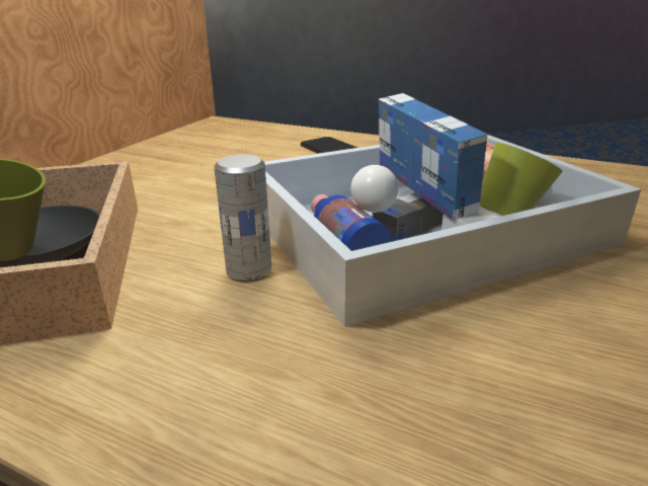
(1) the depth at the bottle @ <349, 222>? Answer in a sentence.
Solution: The depth of the bottle @ <349, 222> is 56.2 cm.
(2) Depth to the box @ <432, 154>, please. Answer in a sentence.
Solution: The camera sees the box @ <432, 154> at a depth of 58.0 cm.
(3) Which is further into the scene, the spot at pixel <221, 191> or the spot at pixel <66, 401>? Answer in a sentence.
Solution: Comparing the spot at pixel <221, 191> with the spot at pixel <66, 401>, the object at greater depth is the spot at pixel <221, 191>.
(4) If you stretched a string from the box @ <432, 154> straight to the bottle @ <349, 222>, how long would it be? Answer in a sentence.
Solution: Between the box @ <432, 154> and the bottle @ <349, 222>, the distance is 12.8 cm.
